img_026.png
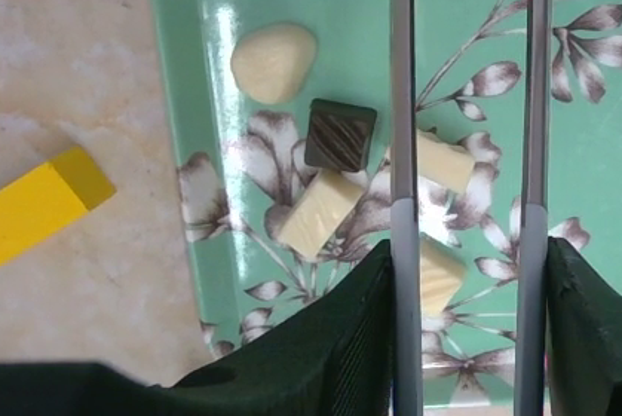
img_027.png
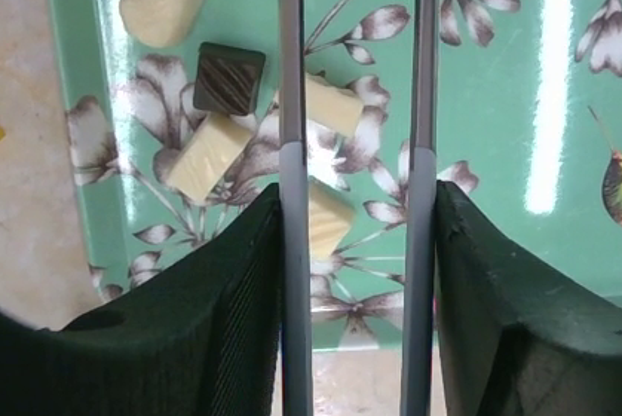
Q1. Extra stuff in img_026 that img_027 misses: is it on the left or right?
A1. Left

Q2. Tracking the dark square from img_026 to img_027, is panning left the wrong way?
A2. No

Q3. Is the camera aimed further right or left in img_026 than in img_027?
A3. Left

